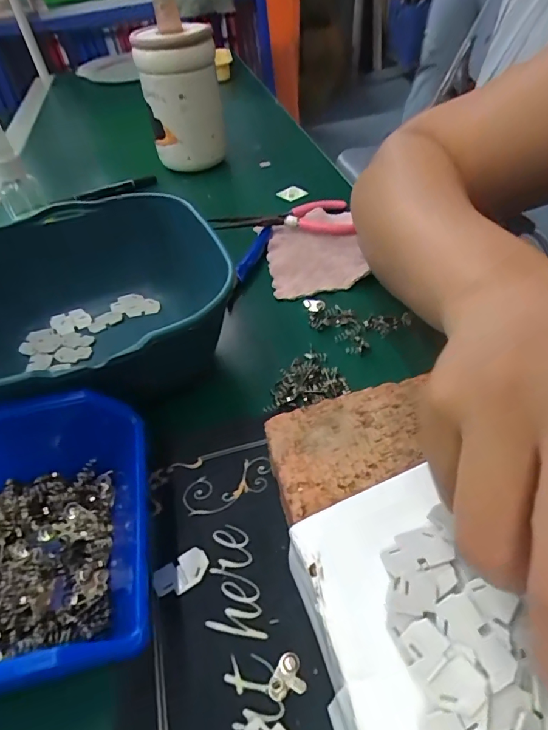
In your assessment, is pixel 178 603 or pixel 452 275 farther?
pixel 452 275

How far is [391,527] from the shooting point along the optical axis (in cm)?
17.7

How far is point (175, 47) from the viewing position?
1.581 ft

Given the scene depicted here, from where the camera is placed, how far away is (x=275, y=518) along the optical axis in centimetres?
23.3

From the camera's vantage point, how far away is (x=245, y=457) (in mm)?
261

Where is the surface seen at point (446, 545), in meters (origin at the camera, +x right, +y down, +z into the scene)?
(0.062, 0.065, 0.164)

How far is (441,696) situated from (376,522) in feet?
0.189

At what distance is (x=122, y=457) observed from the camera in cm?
24.0

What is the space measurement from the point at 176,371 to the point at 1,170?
25.0cm

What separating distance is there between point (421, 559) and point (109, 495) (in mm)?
156

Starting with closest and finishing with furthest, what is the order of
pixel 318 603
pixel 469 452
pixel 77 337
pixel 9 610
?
pixel 469 452
pixel 318 603
pixel 9 610
pixel 77 337

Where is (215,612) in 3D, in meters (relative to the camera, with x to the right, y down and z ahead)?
(-0.026, 0.110, 0.203)

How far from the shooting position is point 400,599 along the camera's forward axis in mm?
154

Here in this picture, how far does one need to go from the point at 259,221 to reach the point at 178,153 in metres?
0.202

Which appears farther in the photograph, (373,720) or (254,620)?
(254,620)

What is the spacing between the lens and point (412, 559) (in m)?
0.164

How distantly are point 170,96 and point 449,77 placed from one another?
1.190 metres

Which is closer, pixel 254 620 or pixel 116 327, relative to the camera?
pixel 254 620

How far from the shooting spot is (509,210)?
0.288 meters

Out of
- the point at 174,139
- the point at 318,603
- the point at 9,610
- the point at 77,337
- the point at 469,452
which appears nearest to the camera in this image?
the point at 469,452

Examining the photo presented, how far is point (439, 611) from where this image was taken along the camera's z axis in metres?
0.149

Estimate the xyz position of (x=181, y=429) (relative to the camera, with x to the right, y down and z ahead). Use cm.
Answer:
(-6.0, 4.2, 29.8)

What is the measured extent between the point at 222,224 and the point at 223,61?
2.365 ft
